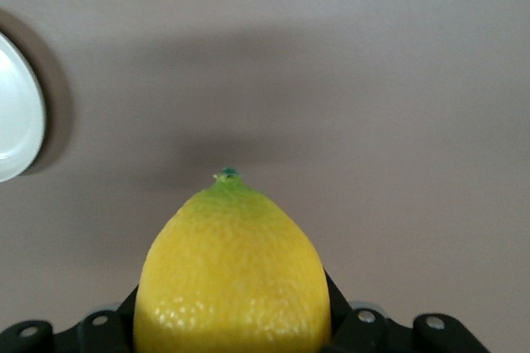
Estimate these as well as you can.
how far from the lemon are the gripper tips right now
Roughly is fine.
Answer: 75 millimeters
